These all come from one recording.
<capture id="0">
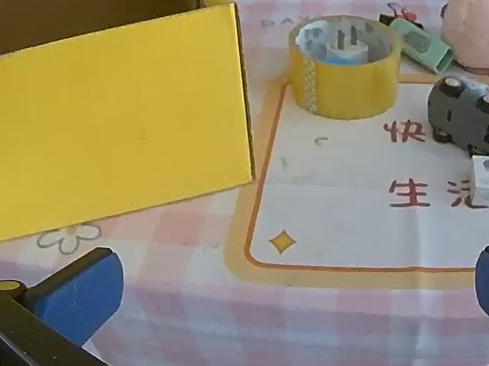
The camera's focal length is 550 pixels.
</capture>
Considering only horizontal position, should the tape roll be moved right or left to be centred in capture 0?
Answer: left
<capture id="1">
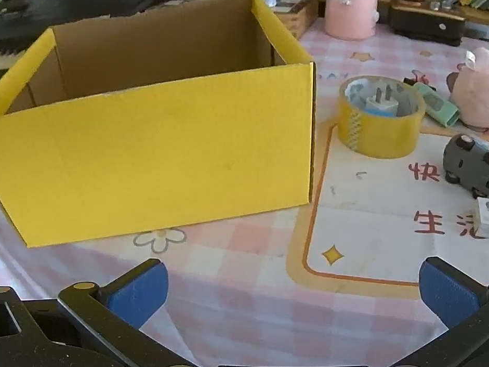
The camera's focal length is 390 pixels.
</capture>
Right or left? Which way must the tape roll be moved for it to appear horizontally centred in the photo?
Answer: left
